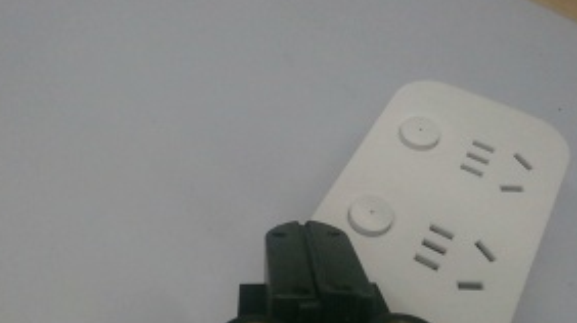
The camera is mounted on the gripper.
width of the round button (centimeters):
1.4
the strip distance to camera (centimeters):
15.0
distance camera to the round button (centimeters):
14.5
